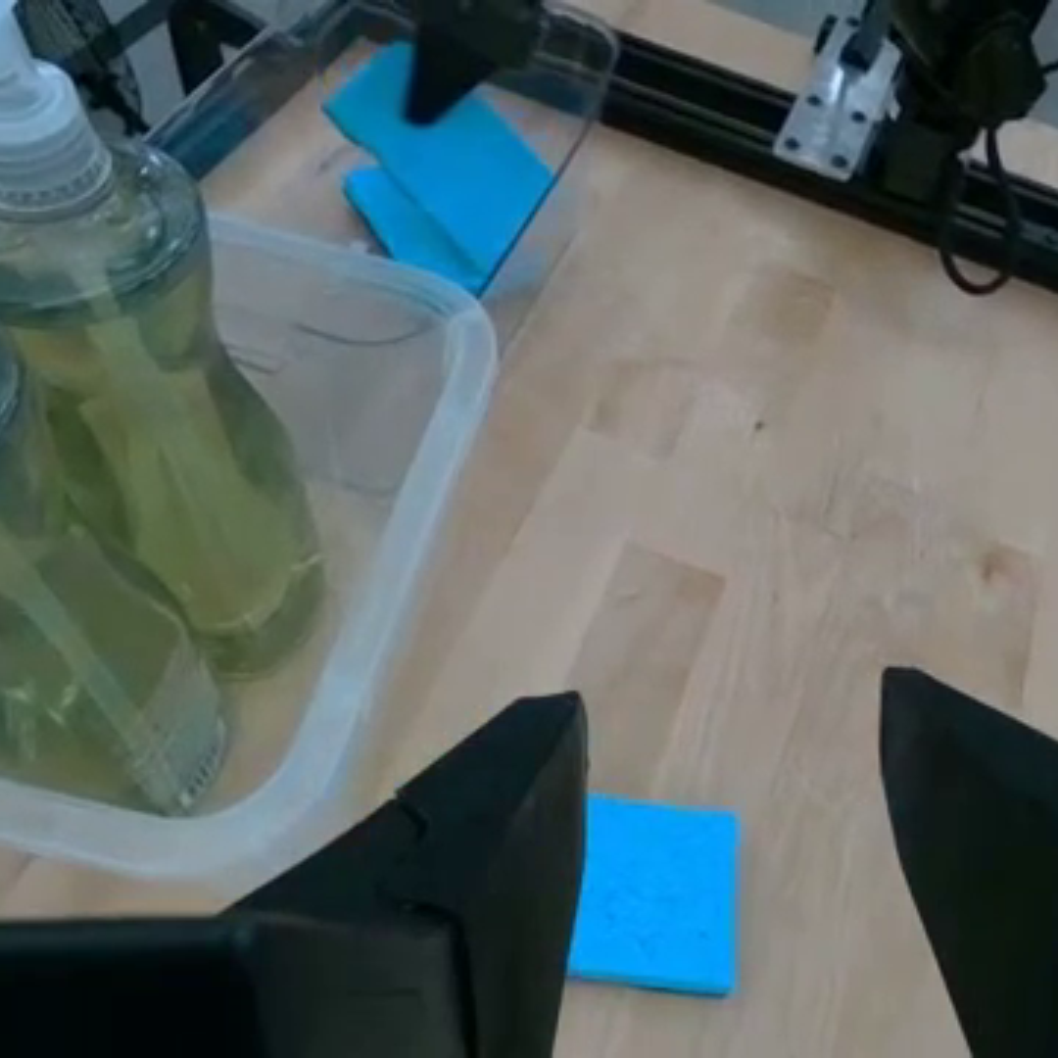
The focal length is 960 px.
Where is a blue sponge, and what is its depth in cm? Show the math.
Location: (650, 941)
Edge pixels: (649, 984), (671, 806)
Size in the image = sqrt((671 - 649)^2 + (984 - 806)^2) = 179 px
Physical size: about 6.1 cm
Depth = focal length * physical size / size in the image = 960 * 6.1 / 179 = 32.7 cm
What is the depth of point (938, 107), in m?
0.546
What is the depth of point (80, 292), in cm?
21.1
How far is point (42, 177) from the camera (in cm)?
20.3
